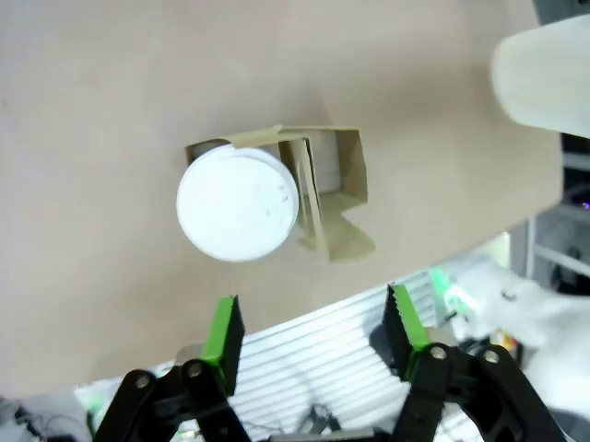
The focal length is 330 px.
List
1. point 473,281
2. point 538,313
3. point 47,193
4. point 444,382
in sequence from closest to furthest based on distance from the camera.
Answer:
point 444,382
point 47,193
point 538,313
point 473,281

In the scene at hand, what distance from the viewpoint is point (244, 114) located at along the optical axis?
392 mm

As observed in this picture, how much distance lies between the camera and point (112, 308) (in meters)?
0.42

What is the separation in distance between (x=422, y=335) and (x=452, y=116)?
1.434 feet

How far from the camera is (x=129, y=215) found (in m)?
0.39

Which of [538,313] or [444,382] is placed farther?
[538,313]

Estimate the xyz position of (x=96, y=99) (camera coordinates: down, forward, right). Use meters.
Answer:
(-0.157, 0.346, -0.248)

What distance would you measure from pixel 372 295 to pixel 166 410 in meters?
0.61

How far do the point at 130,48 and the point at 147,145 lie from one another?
129 mm

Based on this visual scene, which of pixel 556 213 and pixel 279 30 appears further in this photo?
pixel 556 213

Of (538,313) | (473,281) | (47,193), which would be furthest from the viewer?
(473,281)

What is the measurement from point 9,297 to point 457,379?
0.57 meters

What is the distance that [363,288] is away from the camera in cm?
48.9

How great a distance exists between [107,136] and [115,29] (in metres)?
0.14

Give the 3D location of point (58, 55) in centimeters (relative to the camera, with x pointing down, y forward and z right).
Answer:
(-22.2, 31.6, -30.8)

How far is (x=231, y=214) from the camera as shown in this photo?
0.24 meters

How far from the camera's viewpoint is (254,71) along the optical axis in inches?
14.95

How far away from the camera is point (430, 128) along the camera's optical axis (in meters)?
0.45

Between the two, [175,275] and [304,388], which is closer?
[175,275]

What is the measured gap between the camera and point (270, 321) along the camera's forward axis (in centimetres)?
47.1

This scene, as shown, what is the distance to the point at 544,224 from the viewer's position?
1.72 meters

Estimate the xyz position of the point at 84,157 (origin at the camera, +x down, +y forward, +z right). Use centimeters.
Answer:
(-8.6, 36.1, -26.7)

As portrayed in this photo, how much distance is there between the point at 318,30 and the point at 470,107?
26.2cm
